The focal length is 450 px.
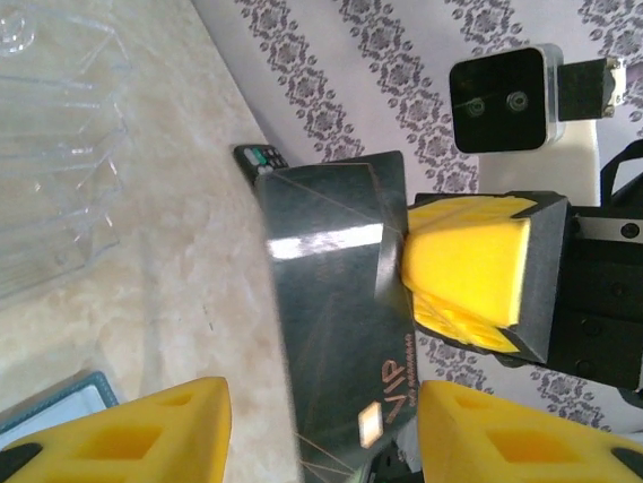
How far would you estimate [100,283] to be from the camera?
275 mm

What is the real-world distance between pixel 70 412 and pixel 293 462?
201mm

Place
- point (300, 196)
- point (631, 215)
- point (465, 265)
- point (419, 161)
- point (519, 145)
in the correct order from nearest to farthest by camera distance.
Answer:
point (300, 196), point (465, 265), point (631, 215), point (519, 145), point (419, 161)

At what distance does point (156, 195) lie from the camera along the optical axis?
36.4 cm

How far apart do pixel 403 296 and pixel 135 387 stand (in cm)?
20.2

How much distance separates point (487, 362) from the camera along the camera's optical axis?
69.9 cm

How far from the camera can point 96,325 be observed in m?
0.260

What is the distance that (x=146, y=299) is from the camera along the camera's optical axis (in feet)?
0.996

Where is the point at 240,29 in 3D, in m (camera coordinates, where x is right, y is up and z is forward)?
(-0.129, 0.335, 0.699)

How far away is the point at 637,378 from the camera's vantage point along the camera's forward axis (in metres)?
0.152

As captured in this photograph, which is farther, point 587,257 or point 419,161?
point 419,161

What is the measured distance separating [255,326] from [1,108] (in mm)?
249

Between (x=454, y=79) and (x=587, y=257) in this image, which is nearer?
(x=587, y=257)

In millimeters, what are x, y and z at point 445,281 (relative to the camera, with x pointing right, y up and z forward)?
(36, -12, 131)

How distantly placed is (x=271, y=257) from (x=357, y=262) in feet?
0.092

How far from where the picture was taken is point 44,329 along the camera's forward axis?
0.231 meters

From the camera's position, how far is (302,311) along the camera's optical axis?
10.4 cm

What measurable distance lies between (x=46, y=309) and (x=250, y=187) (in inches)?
12.23

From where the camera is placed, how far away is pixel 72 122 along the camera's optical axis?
316 millimetres

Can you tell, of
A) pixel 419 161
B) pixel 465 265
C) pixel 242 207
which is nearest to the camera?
pixel 465 265

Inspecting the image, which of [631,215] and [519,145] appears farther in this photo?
[519,145]

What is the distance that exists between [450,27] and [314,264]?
62.4cm

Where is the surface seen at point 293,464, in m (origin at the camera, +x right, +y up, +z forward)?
(-0.023, -0.181, 0.360)
